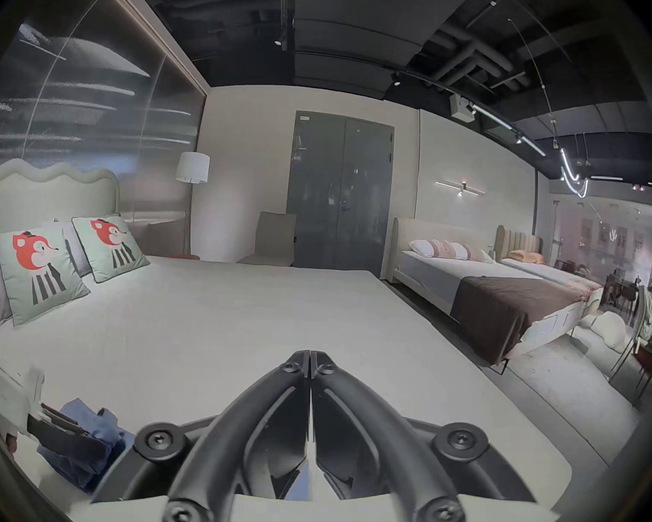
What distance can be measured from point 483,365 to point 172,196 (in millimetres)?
3412

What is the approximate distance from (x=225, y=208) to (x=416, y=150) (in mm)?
2926

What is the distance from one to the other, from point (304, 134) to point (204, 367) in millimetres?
2959

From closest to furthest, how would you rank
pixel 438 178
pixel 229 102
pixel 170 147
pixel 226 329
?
pixel 226 329 < pixel 170 147 < pixel 229 102 < pixel 438 178

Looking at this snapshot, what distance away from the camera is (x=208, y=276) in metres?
0.996

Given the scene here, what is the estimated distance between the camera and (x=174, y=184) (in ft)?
6.812

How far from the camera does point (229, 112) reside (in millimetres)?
2378

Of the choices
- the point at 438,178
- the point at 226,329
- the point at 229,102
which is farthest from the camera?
the point at 438,178

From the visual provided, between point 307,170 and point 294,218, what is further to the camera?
point 307,170

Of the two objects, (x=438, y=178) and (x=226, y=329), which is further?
(x=438, y=178)

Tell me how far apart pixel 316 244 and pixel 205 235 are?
157.3cm

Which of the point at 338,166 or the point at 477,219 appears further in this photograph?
the point at 477,219

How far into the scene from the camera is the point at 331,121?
8.563ft

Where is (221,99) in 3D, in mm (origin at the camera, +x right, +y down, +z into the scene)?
(-1490, -2367, 2308)

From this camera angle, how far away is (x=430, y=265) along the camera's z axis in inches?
84.24

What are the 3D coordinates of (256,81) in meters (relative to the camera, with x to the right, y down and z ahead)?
(-0.979, -2.629, 2.314)

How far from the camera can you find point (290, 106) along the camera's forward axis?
2.484m

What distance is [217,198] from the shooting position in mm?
2607

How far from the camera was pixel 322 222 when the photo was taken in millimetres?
2916

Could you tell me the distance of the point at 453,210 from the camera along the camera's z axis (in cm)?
310.2

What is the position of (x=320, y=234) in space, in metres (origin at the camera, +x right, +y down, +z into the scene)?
(-0.077, -0.360, 2.949)

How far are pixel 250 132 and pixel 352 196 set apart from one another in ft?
5.520

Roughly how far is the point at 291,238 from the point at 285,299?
120.7 cm
